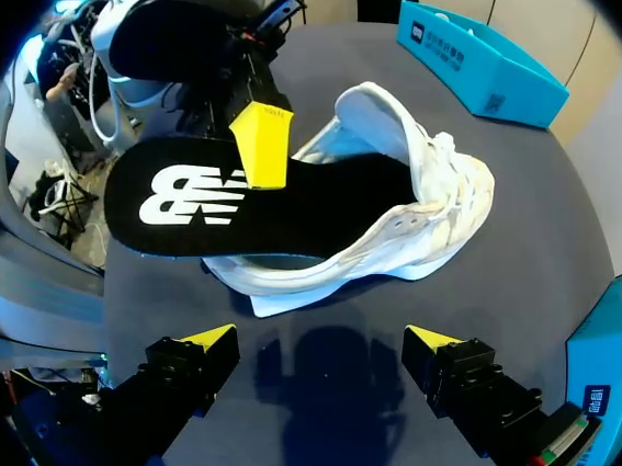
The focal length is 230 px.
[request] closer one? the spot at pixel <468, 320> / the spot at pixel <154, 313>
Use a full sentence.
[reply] Of the two, the spot at pixel <468, 320> and the spot at pixel <154, 313>, the one nearest the camera is the spot at pixel <468, 320>.
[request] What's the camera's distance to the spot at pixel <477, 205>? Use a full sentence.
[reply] Looking through the camera, the spot at pixel <477, 205> is about 16.9 centimeters away.
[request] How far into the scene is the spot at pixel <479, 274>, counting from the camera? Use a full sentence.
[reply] The spot at pixel <479, 274> has a depth from the camera of 20.1 centimeters.
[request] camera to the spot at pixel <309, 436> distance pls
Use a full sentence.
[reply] In this image, the depth of the spot at pixel <309, 436> is roughly 15.5 centimeters.
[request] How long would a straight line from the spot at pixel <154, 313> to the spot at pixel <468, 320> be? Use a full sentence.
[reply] The distance of the spot at pixel <154, 313> from the spot at pixel <468, 320> is about 35.0 centimeters.
